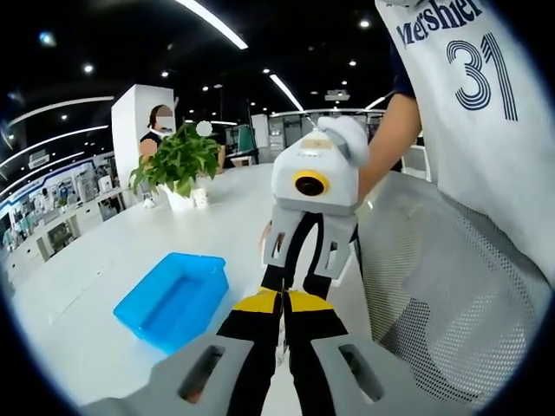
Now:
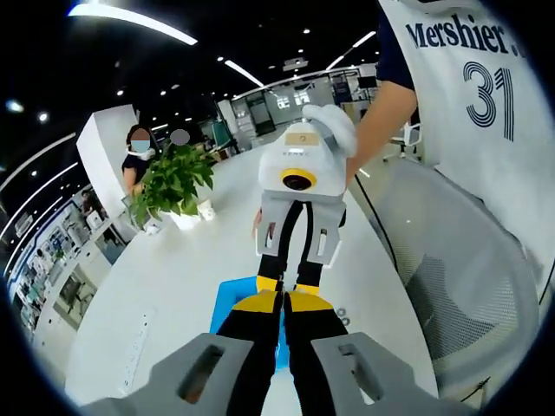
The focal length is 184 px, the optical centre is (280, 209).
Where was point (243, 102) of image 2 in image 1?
[280, 122]
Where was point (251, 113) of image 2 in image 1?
[285, 134]
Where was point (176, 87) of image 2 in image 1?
[219, 86]
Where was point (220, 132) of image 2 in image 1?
[245, 138]
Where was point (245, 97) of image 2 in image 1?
[283, 117]
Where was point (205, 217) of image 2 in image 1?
[198, 204]
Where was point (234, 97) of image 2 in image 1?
[272, 114]
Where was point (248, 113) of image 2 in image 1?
[282, 134]
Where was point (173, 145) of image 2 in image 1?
[188, 128]
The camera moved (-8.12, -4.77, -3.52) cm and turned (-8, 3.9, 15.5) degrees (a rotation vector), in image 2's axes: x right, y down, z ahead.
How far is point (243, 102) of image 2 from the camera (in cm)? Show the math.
Same point in image 1: (280, 122)
Lens distortion: too large to triangulate
Estimated depth ~ 462.3 cm
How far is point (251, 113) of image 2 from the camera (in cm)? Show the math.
Same point in image 1: (285, 134)
Lens distortion: too large to triangulate
Estimated depth ~ 479.3 cm
